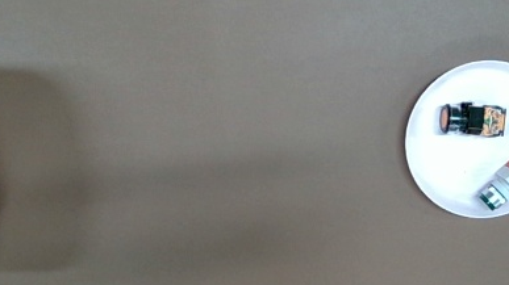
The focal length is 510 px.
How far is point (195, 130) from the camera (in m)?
0.618
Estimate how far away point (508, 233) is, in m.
0.627
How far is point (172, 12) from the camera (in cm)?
59.4
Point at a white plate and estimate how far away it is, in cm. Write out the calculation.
Pixel: (451, 166)
Edge pixels: (485, 61), (485, 217)
Size in the image = 217 - 61 = 156 px
Physical size ~ 18.4 cm
Distance = focal length * physical size / size in the image = 510 * 18.4 / 156 = 60.2 cm
